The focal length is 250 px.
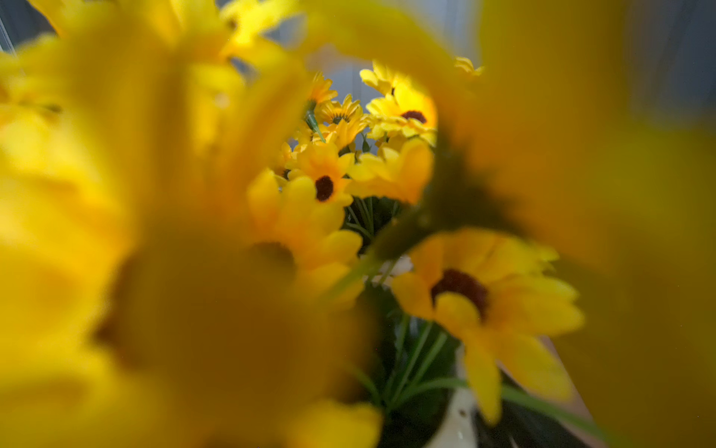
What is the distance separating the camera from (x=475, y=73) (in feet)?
0.219

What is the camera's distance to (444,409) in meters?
0.086

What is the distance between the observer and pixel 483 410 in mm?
61

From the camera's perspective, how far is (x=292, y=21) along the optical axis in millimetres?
67

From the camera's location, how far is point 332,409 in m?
0.060

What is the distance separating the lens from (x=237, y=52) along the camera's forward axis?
2.63 inches

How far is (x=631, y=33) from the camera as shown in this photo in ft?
0.202
